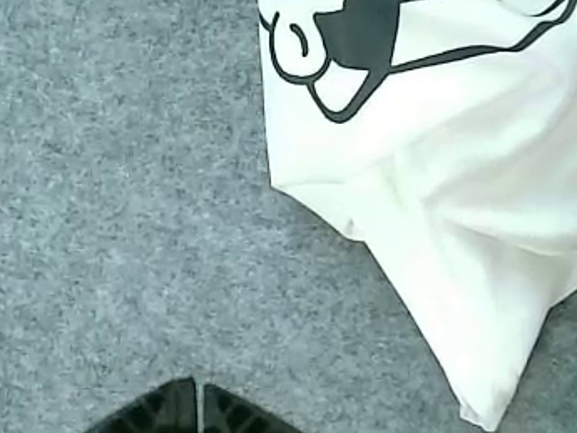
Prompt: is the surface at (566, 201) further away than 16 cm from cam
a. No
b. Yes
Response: b.

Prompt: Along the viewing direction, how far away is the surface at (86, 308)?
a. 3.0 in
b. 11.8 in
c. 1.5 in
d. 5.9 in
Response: b.

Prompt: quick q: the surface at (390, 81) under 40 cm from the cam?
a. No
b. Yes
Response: b.

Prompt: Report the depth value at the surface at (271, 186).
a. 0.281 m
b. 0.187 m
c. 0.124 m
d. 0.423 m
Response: a.

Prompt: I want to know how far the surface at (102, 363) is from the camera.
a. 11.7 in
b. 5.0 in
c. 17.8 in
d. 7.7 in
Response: a.

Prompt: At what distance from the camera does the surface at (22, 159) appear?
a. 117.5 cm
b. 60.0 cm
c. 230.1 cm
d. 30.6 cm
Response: d.

